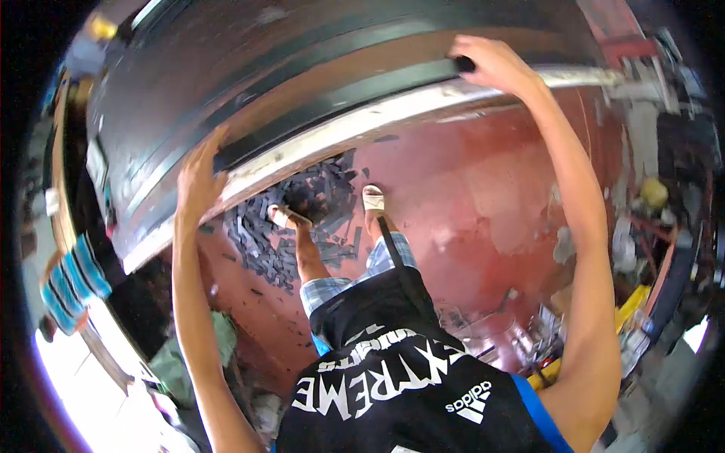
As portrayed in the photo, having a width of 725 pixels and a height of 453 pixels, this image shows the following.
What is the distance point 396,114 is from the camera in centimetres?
34.6

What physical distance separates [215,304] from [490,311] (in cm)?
202.8

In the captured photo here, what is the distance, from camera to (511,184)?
121.9 cm

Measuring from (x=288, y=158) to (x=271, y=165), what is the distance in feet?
0.114

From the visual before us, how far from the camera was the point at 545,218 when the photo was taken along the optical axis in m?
1.301

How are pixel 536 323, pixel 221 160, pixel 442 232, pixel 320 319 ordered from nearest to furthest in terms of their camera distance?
1. pixel 221 160
2. pixel 320 319
3. pixel 442 232
4. pixel 536 323

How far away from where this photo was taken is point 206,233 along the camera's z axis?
46.26 inches

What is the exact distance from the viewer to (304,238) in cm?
104.7

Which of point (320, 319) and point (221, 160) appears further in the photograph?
point (320, 319)

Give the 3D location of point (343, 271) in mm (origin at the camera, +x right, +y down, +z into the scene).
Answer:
(-176, 248, 1278)

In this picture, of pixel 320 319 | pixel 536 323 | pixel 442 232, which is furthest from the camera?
pixel 536 323

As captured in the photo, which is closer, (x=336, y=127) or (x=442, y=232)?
(x=336, y=127)

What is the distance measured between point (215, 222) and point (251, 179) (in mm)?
1062

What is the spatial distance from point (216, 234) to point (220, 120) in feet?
3.723

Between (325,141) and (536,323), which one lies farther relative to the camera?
(536,323)

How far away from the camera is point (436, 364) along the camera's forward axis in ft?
0.859

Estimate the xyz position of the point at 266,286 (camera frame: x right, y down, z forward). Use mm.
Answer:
(-696, 379, 1336)

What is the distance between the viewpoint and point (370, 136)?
1.111 meters

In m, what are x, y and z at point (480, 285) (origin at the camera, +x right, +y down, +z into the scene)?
(0.710, 0.395, 1.419)

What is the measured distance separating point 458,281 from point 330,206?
917mm

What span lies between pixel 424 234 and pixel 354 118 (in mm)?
1037

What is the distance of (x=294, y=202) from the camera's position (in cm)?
117.4

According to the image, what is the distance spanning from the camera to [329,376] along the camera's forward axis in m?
0.302
